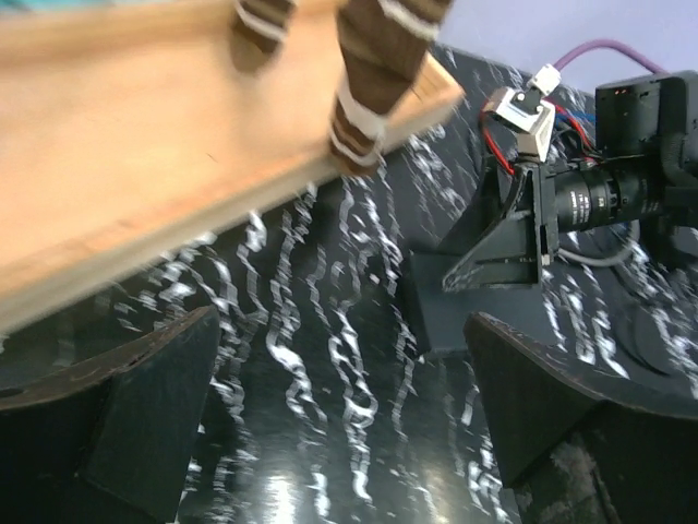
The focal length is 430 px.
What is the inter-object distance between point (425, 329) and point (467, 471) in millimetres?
126

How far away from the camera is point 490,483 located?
0.369 m

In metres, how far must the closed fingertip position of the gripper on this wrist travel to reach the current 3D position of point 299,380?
0.218

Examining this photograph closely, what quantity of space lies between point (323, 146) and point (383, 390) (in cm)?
23.2

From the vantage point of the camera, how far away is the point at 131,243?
0.307m

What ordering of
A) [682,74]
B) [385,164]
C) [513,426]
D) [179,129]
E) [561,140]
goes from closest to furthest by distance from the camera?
[513,426] < [682,74] < [179,129] < [385,164] < [561,140]

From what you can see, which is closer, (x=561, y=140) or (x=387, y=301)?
(x=387, y=301)

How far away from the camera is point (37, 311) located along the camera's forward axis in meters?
0.297

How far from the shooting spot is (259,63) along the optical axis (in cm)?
44.0

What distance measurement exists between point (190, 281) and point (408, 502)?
253 mm

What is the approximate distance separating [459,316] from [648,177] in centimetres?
19.6

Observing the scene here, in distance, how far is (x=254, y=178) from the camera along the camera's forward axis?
364 millimetres

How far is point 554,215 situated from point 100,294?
36.3 centimetres

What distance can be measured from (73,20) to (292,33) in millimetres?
259

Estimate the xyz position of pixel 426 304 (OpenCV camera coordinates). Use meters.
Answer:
(0.072, 0.036, 0.402)

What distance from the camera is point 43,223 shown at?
329mm

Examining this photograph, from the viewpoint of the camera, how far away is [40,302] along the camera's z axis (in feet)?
0.954

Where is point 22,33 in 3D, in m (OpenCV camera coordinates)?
(-0.279, -0.198, 0.359)

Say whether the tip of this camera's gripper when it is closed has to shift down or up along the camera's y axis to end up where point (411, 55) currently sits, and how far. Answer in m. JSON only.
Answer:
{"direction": "up", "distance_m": 0.158}

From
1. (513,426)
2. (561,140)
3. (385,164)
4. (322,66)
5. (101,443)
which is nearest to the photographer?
(101,443)

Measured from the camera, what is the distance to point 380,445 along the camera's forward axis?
0.349 m

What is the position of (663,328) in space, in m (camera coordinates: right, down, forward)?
(0.413, 0.082, 0.555)

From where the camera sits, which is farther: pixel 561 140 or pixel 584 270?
pixel 561 140

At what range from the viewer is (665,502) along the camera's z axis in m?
0.062

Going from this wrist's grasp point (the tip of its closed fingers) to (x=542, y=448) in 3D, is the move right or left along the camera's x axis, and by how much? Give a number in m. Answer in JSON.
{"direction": "right", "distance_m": 0.045}

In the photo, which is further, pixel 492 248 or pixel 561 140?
pixel 561 140

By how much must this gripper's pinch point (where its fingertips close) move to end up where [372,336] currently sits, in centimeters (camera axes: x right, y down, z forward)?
(2.2, 4.6, 24.5)
